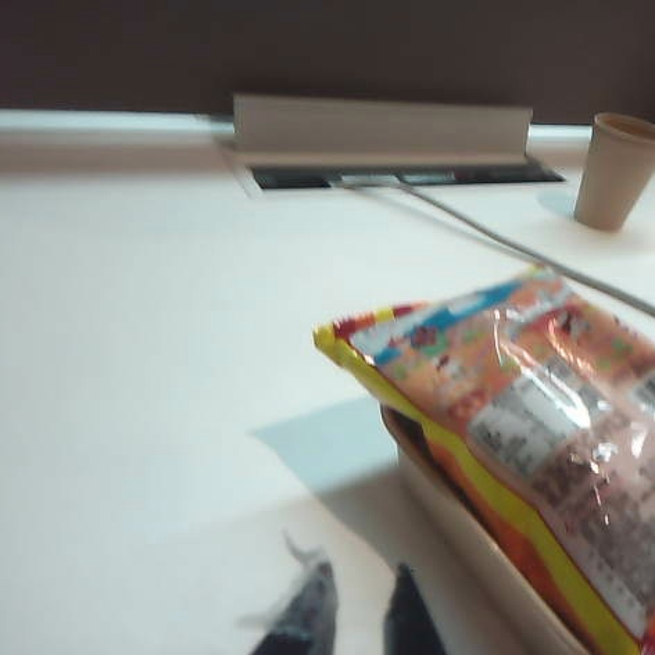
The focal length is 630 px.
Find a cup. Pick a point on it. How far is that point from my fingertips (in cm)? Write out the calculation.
Where the fingertips would meet: pixel (361, 587), depth ≈ 9.5 cm
Cup: pixel (627, 146), depth ≈ 59.7 cm
Forward = object depth - fingertip depth = 59.7 - 9.5 = 50.2 cm
Right of the fingertips ≈ 20.3 cm
Down from the fingertips ≈ -21.6 cm
Total distance = √(forward² + right² + down²) = √(50.2² + 20.3² + (-21.6)²) = 58.3 cm
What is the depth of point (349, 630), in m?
0.258
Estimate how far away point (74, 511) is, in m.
0.278
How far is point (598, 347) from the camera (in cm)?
27.4
